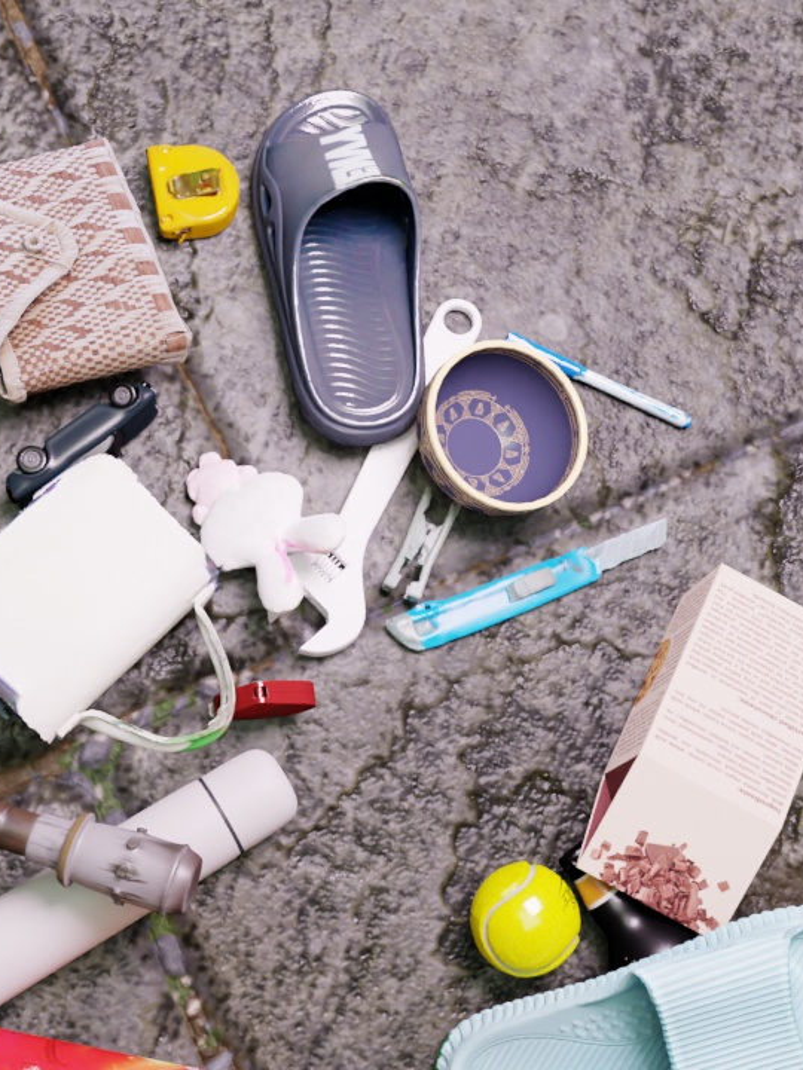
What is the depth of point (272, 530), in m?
0.839
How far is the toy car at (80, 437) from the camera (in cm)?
85.7
